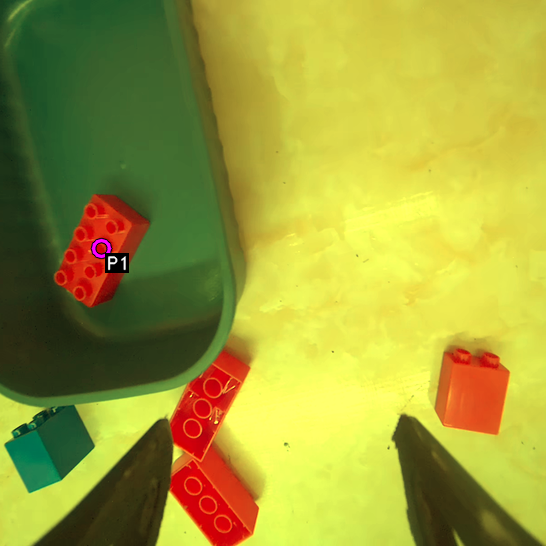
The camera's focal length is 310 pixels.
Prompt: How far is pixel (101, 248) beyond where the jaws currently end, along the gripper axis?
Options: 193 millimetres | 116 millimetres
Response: 116 millimetres

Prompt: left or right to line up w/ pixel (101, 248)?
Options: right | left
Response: left

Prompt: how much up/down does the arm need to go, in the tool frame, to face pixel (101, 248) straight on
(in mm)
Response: Up: 8 millimetres.

